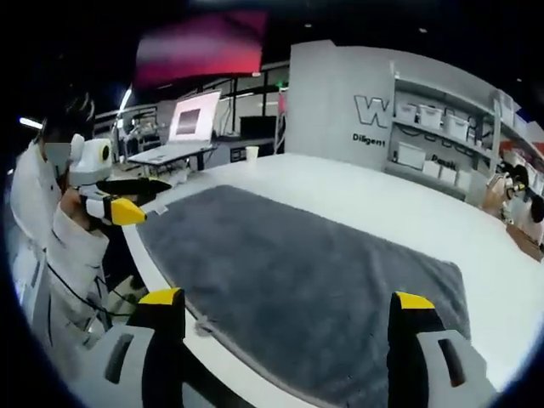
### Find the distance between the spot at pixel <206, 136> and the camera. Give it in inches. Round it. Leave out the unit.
25

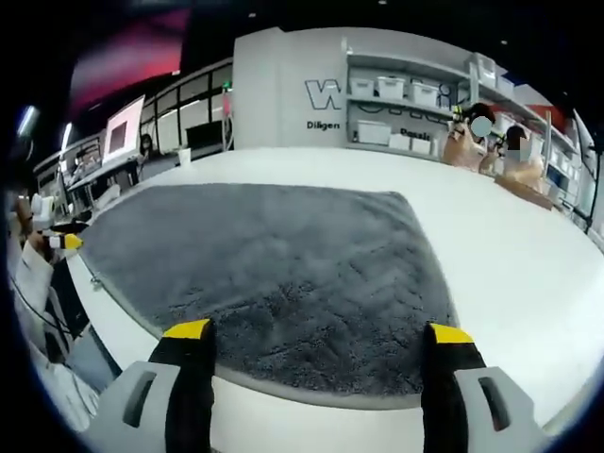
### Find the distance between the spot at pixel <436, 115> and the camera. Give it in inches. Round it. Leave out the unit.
78

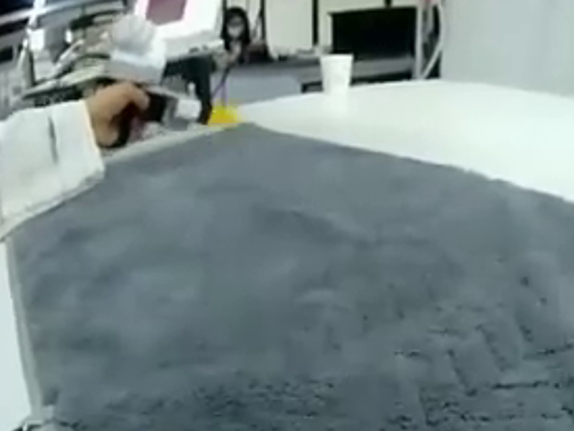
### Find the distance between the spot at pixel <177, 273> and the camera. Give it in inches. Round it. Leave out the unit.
9

